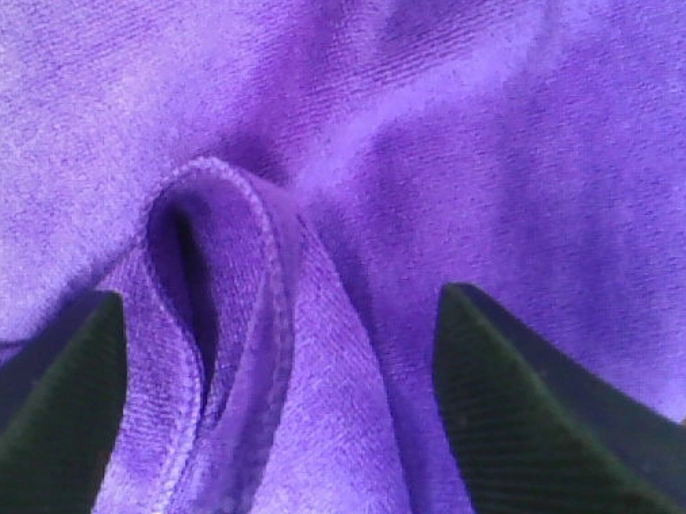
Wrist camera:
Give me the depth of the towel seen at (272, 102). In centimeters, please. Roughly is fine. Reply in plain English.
Somewhere near 15 cm.
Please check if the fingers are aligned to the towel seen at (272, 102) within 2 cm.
no
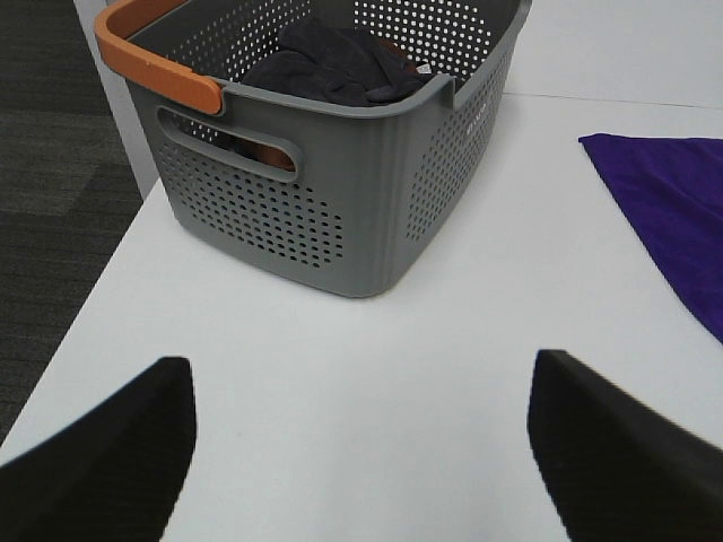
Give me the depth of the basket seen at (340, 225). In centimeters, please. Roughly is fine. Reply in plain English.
Somewhere near 40 cm.
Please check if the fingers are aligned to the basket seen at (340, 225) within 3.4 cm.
no
